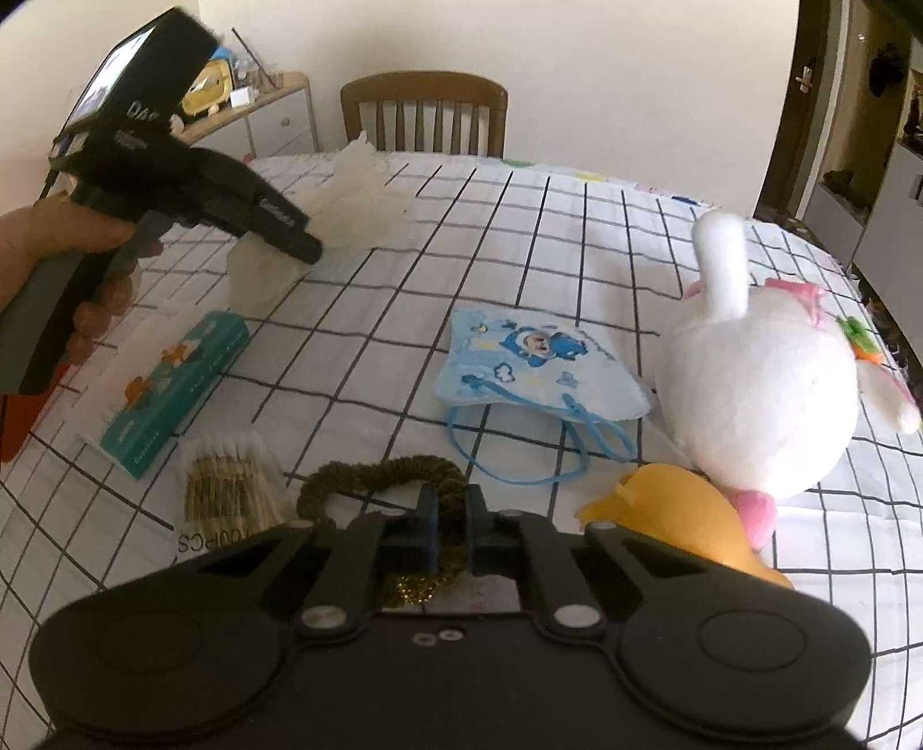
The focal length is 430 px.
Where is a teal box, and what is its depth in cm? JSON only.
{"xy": [173, 386], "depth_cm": 19.6}
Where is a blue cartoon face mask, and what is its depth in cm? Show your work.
Pixel: (531, 368)
Edges: (438, 376), (620, 421)
Size in pixels = sqrt((620 - 438)^2 + (421 - 376)^2) = 187 px
Actual size: about 8.8 cm
Depth = focal length * actual size / size in pixels = 430 * 8.8 / 187 = 20.2 cm
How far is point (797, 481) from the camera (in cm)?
13.4
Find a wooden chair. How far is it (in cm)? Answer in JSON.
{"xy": [425, 87], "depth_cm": 82.3}
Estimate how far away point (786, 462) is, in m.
0.13
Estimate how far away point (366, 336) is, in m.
0.24
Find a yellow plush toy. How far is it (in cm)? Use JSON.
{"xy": [687, 520], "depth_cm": 13.1}
